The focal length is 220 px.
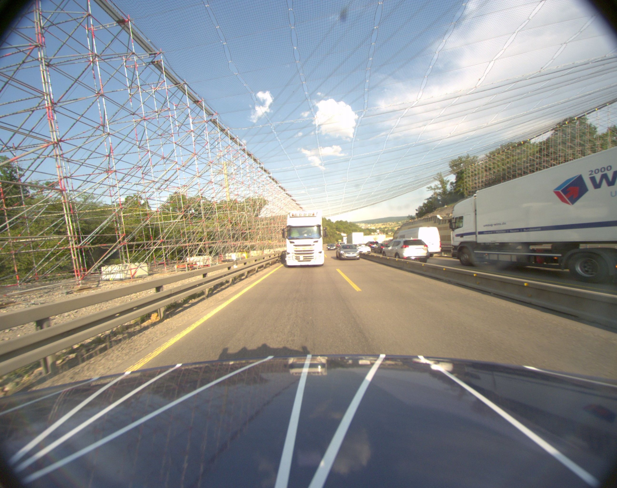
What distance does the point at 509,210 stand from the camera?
933 centimetres

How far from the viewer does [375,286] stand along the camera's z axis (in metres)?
7.91

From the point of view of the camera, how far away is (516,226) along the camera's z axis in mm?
9026

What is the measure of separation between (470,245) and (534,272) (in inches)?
107

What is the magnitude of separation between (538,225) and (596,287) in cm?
255

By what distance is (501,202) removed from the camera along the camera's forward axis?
969 cm

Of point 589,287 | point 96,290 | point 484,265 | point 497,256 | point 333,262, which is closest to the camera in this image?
point 589,287

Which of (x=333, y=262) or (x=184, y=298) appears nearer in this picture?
(x=184, y=298)

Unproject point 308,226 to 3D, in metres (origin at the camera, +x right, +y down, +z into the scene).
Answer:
(-0.05, -1.24, 13.61)

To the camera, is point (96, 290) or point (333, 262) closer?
point (96, 290)

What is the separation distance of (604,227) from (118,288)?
1880 centimetres

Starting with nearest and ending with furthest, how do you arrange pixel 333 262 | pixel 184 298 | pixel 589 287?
pixel 184 298 < pixel 589 287 < pixel 333 262

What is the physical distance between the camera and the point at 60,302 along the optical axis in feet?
27.0

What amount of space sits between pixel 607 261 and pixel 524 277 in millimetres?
2734

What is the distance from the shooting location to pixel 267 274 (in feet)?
39.2

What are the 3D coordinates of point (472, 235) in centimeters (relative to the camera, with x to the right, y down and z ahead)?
(868, -56, 1155)

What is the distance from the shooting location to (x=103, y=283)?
13061 mm

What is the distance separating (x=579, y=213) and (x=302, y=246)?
11.3 metres

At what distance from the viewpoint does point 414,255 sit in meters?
12.8

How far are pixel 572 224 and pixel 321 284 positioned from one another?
8.58 metres

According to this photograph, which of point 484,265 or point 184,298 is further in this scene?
point 484,265

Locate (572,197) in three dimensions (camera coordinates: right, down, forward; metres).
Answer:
(8.56, -1.60, 7.06)

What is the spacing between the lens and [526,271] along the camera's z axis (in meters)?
10.1
